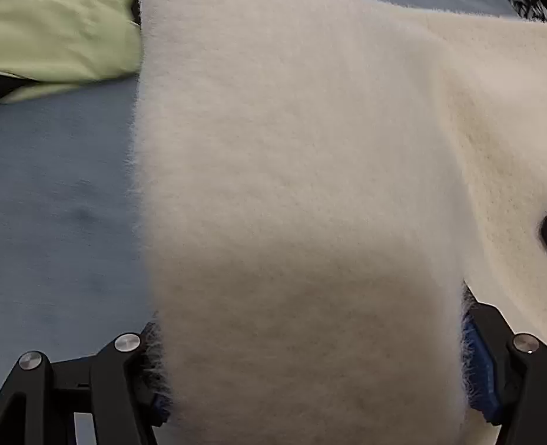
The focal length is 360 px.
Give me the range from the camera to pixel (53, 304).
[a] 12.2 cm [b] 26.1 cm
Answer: b
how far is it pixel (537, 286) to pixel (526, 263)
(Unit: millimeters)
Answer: 15 mm
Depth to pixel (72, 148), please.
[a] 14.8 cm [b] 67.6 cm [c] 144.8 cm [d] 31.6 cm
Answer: d
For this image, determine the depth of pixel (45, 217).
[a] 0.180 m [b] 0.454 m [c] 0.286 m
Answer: c
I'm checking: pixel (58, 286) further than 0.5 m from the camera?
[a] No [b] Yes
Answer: a
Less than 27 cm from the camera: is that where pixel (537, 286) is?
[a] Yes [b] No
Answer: a
